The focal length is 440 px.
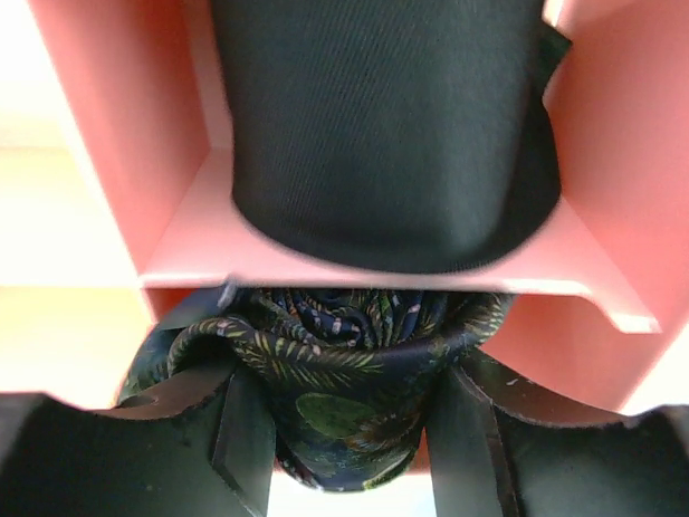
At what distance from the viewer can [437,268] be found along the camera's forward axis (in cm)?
9.6

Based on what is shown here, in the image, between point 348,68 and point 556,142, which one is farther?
point 556,142

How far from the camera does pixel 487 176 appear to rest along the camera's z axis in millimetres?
91

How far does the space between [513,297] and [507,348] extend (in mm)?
56

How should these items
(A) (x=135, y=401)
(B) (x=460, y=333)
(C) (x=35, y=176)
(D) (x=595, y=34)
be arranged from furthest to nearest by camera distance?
(C) (x=35, y=176), (D) (x=595, y=34), (B) (x=460, y=333), (A) (x=135, y=401)

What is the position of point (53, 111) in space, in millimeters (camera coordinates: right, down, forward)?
(-94, -47, 140)

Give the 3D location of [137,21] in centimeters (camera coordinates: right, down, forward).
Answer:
(-4.6, -5.2, 9.6)

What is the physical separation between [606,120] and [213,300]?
0.343ft

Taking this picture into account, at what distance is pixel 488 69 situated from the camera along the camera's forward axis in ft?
0.250

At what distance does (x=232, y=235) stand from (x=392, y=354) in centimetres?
5.0

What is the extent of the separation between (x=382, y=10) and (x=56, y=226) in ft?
0.325

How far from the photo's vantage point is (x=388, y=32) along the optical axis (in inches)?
2.80

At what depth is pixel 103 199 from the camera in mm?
85

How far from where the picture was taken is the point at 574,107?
121 mm

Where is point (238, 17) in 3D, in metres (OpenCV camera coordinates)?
(-0.018, -0.042, 0.076)

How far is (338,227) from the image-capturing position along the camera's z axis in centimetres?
9.6

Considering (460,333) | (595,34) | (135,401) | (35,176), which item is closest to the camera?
(135,401)

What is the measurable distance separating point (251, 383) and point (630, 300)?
8.4 cm

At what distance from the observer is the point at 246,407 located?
0.281 feet

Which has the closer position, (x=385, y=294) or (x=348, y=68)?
(x=348, y=68)

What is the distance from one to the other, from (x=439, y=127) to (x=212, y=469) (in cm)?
7.0

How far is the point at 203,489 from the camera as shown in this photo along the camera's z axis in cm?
6.6

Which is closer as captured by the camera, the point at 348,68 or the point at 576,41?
the point at 348,68
